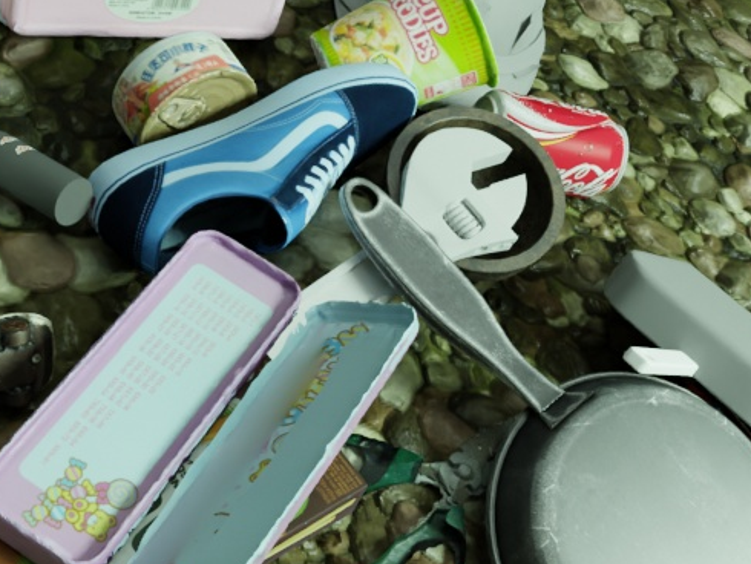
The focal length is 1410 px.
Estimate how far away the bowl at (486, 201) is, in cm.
93.0
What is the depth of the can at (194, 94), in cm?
89.3
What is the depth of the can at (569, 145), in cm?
100.0
